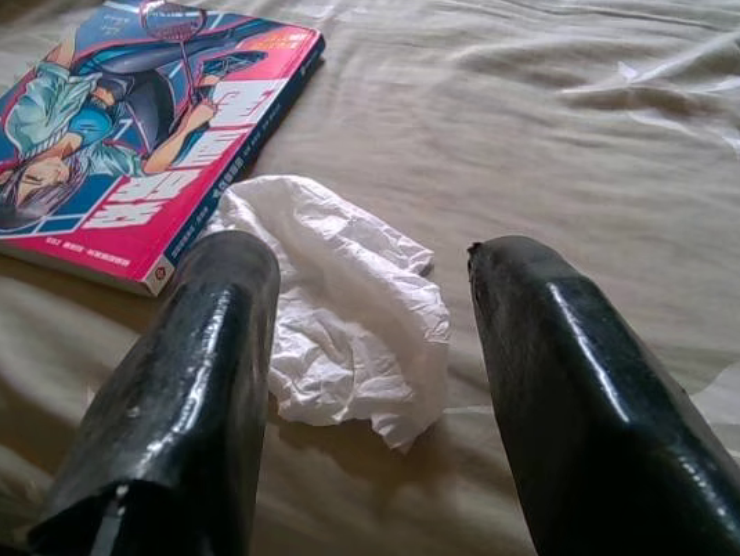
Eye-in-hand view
**Camera distance of the crumpled white tissue at (340, 303)? (Unit: cm)**
Roughly 23.7 cm.

